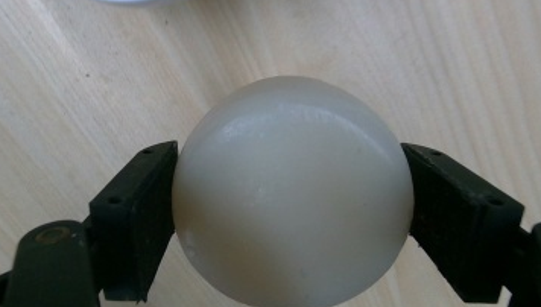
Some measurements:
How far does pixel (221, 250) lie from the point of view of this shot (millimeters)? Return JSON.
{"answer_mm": 85}
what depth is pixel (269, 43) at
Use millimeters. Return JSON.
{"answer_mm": 152}
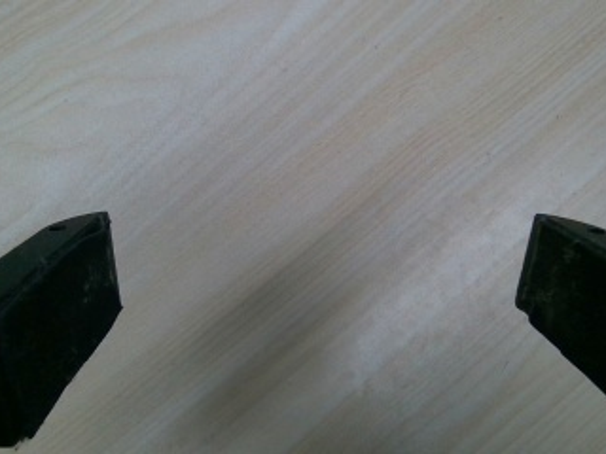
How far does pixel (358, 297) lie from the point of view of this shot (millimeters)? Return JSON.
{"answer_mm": 154}
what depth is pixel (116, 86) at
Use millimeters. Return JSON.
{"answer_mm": 152}
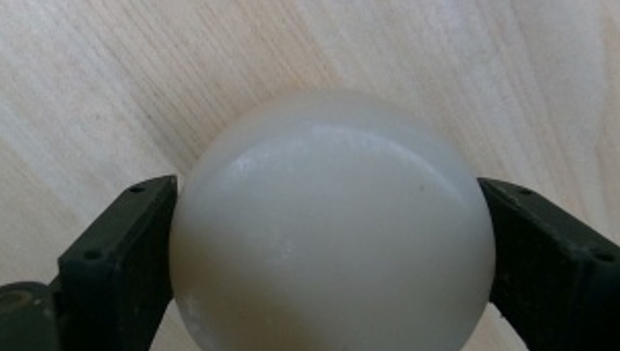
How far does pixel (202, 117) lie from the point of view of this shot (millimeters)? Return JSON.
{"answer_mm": 116}
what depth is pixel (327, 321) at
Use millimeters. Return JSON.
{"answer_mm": 82}
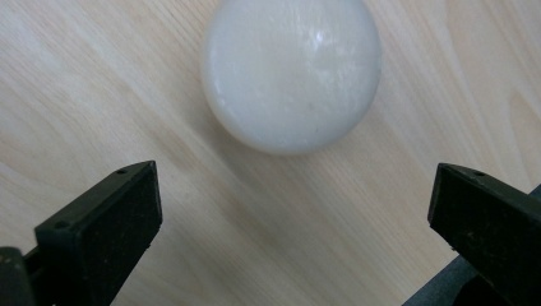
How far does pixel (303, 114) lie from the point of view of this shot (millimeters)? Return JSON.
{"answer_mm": 89}
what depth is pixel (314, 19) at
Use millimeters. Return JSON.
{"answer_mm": 86}
